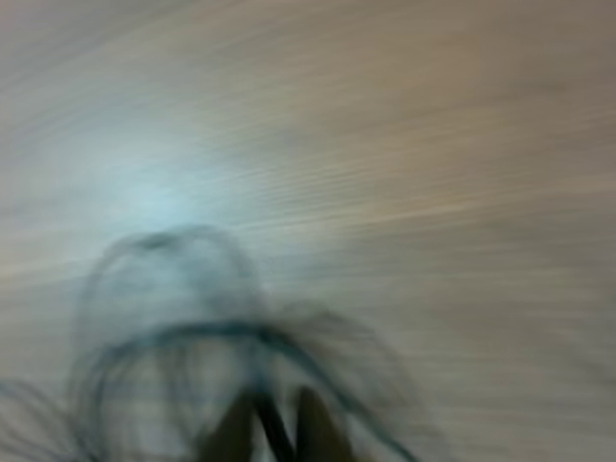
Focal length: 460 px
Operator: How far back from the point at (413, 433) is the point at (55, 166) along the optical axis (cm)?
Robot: 10.4 cm.
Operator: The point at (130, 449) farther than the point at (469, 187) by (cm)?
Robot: 6.0 cm.
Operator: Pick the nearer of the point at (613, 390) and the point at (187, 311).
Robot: The point at (613, 390).
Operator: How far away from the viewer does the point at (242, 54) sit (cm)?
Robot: 25.8 cm.
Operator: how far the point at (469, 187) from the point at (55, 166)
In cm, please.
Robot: 27.0 cm.
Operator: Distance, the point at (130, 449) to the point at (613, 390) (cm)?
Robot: 24.9 cm.
